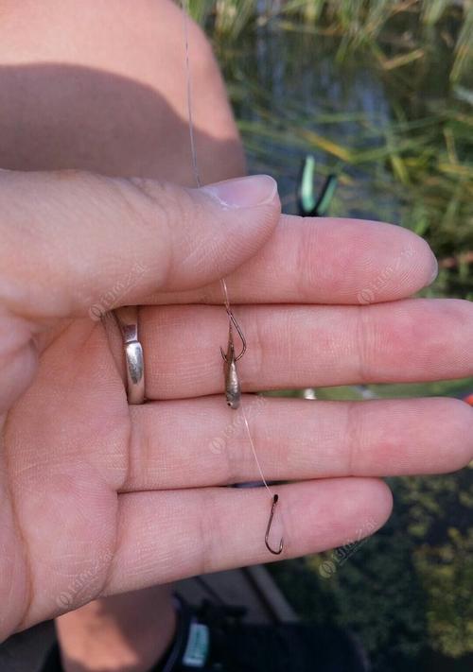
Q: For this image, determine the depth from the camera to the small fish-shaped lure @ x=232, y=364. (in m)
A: Roughly 0.218 m.
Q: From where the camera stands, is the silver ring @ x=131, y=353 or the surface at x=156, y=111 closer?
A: I'd say the silver ring @ x=131, y=353.
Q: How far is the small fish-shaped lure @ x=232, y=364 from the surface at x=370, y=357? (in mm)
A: 29 mm or so.
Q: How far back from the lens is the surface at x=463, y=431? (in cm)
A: Estimated at 21.6 cm.
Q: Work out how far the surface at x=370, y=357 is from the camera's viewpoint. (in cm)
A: Looks like 21.6 cm.
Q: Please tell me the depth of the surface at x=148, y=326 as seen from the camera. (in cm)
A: Estimated at 21.9 cm.
